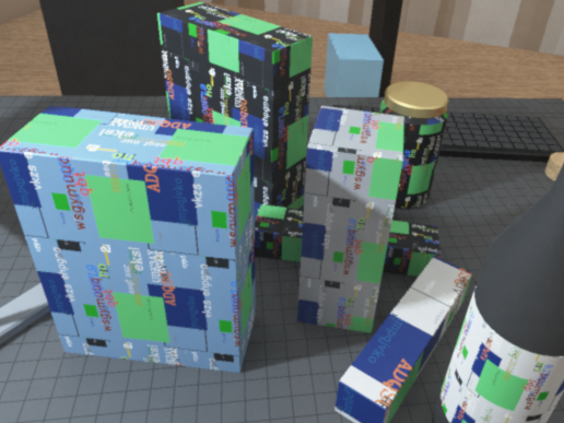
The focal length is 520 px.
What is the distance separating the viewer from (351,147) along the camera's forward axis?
0.389 m

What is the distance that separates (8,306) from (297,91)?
342 millimetres

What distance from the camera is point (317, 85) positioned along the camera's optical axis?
2609 mm

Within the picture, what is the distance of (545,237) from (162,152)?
0.806 feet

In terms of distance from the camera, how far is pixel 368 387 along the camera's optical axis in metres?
0.404

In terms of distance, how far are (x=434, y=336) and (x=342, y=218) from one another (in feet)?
0.453

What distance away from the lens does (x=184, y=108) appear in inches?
23.96

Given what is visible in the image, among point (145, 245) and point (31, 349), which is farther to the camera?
point (31, 349)

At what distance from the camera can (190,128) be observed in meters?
0.384

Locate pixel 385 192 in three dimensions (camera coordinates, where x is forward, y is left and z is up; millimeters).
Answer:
(397, -81, 15)

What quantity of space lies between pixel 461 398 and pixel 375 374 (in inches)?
2.96

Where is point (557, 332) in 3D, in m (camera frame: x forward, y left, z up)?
(0.282, -0.156, -0.069)

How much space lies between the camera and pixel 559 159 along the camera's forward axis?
0.716 metres

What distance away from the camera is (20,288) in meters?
0.541

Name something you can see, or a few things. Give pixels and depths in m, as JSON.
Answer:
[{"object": "box", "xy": [243, 89], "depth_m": 0.533}, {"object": "bottle", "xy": [541, 296], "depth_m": 0.275}]

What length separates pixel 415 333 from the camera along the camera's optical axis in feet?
1.459
